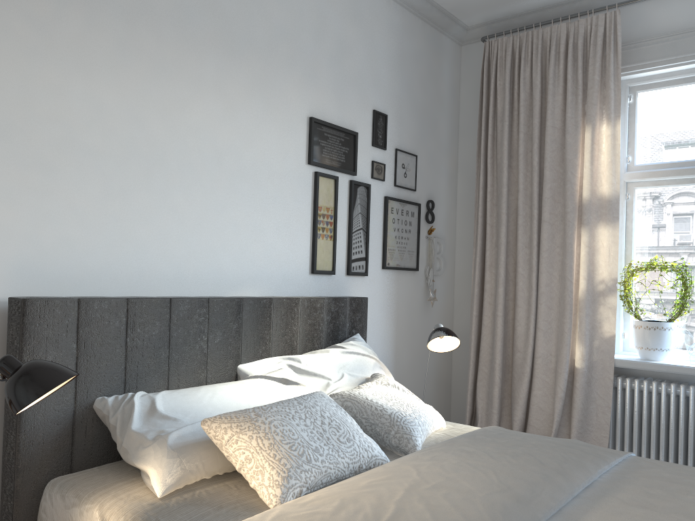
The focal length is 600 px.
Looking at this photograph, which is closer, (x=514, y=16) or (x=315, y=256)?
(x=315, y=256)

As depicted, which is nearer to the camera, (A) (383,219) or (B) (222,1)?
(B) (222,1)

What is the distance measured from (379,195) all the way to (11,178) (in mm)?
1950

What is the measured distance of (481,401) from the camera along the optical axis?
357cm

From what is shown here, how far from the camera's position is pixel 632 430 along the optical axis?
129 inches

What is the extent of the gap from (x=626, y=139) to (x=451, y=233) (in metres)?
1.19

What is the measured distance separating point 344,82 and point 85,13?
140 centimetres

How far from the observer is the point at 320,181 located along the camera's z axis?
298cm

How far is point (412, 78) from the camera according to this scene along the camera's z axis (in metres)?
3.63

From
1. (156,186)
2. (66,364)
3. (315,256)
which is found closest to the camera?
(66,364)

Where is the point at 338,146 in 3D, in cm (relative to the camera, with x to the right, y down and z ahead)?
(-5, -64, 309)

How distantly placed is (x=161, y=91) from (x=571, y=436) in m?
2.69

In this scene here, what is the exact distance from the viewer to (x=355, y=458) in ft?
5.90

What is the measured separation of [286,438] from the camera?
1687 mm

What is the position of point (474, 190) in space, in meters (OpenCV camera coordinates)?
(0.85, -0.54, 4.00)

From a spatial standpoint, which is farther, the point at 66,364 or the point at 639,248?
the point at 639,248

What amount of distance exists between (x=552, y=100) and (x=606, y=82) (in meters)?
0.29

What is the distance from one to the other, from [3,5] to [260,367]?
1.51 metres

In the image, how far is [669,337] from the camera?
3.19 metres

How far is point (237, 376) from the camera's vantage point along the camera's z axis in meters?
2.39

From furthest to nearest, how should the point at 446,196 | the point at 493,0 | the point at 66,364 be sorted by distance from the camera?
the point at 446,196 > the point at 493,0 > the point at 66,364

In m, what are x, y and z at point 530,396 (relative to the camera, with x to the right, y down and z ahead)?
(1.04, 0.71, 3.44)

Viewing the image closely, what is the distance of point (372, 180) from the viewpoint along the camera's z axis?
333 centimetres
